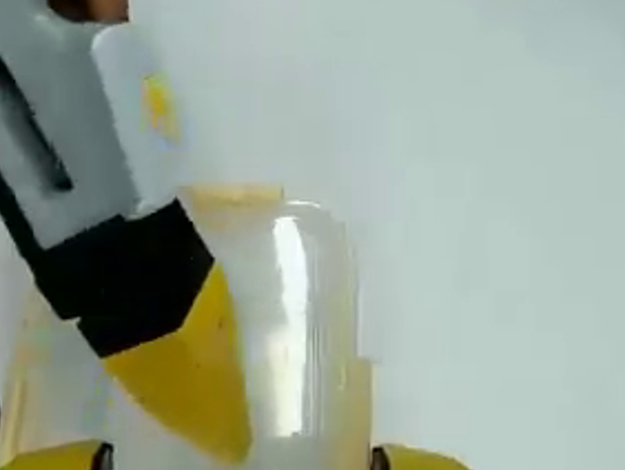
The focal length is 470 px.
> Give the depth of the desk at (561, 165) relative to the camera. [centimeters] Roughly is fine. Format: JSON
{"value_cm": 26}
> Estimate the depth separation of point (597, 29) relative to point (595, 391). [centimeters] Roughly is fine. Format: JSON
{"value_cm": 13}
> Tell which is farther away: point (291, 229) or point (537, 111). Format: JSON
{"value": "point (537, 111)"}
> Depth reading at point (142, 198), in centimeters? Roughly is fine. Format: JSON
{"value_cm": 7}
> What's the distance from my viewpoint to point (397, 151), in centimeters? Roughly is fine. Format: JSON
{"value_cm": 26}
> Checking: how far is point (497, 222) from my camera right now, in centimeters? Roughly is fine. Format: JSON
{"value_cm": 24}
